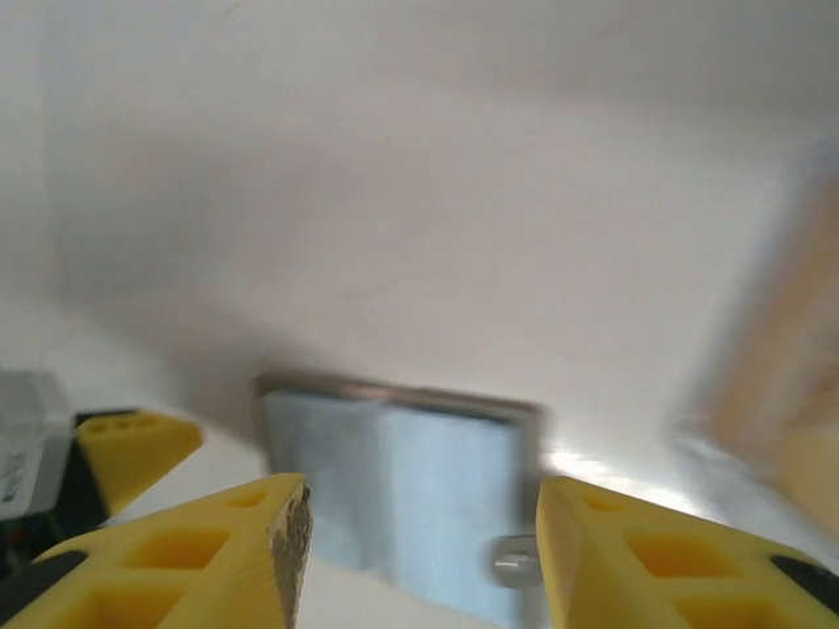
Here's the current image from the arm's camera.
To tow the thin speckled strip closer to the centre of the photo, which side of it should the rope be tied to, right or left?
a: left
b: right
b: right
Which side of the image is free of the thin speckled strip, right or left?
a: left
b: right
b: right
